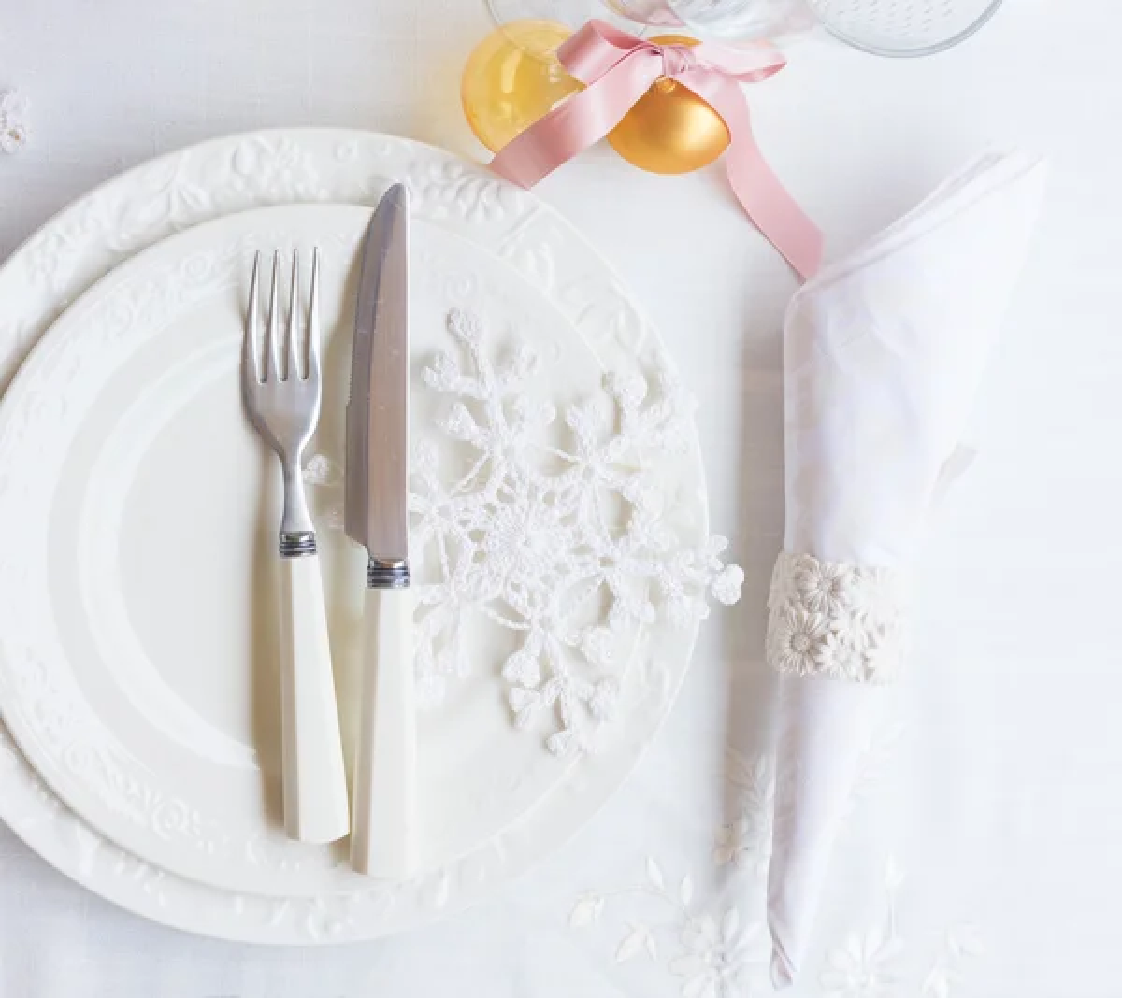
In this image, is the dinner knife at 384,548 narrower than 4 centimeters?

yes

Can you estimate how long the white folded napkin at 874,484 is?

Roughly 29.1 centimeters at its longest.

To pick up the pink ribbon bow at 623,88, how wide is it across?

That'd be about 10.8 centimeters.

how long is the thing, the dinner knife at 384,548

22.7 centimeters or so.

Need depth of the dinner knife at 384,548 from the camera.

61.3 centimeters.

